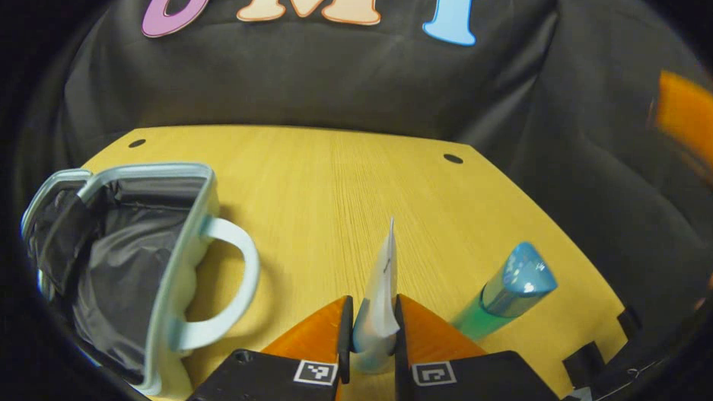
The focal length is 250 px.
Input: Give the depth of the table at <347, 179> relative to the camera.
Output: 415 millimetres
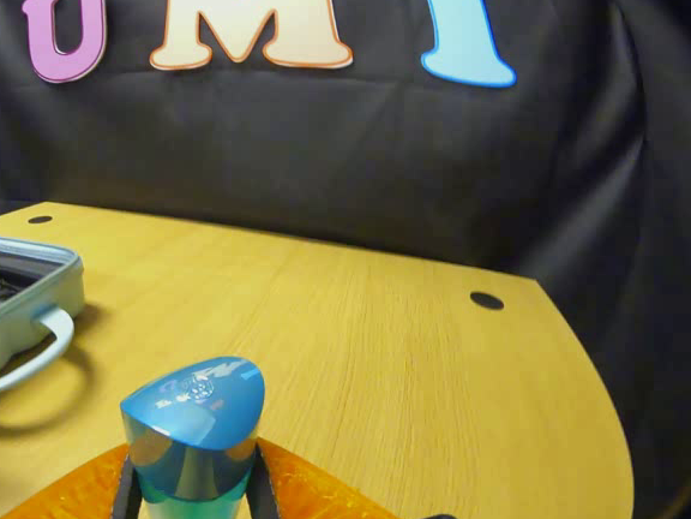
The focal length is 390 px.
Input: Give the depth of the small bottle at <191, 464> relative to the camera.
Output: 83 millimetres
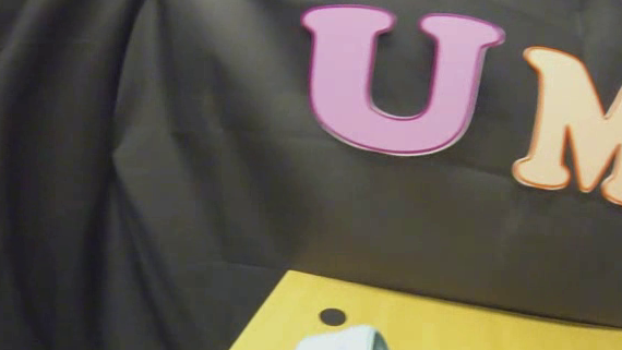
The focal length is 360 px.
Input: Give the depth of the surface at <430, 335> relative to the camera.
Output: 538 millimetres
